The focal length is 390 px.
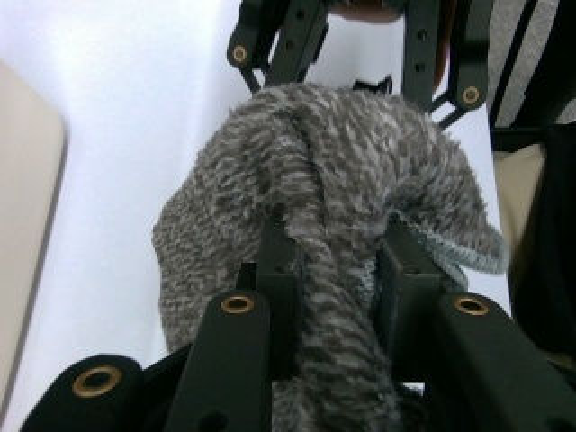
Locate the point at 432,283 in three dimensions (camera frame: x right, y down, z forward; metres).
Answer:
(0.027, 0.013, 0.073)

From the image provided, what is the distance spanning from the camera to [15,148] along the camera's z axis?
0.792 feet

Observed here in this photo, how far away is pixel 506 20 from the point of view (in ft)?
3.504

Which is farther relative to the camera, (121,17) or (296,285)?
(121,17)

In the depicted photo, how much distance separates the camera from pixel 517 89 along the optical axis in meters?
1.007

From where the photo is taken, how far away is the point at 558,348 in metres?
0.311

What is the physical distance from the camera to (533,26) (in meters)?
1.058

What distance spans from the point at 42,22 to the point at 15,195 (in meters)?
0.180

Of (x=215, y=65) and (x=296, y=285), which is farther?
(x=215, y=65)

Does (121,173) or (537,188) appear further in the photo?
(537,188)

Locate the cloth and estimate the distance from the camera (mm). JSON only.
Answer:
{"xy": [319, 224], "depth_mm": 85}

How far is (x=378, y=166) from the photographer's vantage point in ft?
0.281

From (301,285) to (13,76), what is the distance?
25.6cm

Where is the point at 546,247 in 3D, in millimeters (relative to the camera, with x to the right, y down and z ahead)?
(218, 27, 323)

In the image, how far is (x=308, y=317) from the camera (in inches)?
3.05

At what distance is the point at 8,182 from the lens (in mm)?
236

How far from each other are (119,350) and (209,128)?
16.3 centimetres

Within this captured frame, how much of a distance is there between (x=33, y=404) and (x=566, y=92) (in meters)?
0.600
